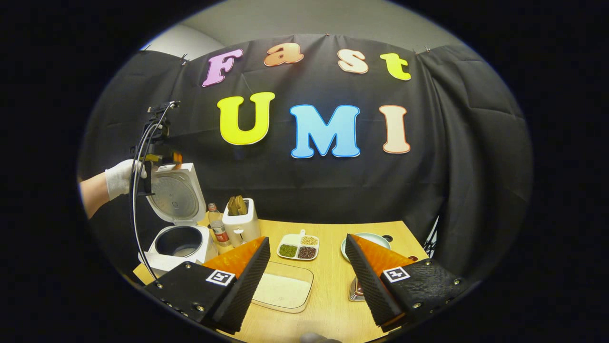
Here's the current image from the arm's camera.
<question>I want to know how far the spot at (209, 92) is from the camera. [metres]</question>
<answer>0.660</answer>
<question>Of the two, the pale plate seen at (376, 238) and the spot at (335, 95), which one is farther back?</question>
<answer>spot at (335, 95)</answer>
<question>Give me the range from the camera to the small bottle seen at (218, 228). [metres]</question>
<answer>0.476</answer>
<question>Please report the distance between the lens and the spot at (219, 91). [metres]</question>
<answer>0.663</answer>
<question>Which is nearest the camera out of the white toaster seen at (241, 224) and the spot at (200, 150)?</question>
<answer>white toaster seen at (241, 224)</answer>
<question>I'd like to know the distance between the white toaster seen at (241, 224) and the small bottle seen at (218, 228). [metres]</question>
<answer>0.117</answer>
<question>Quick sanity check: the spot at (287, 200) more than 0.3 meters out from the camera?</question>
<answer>Yes</answer>
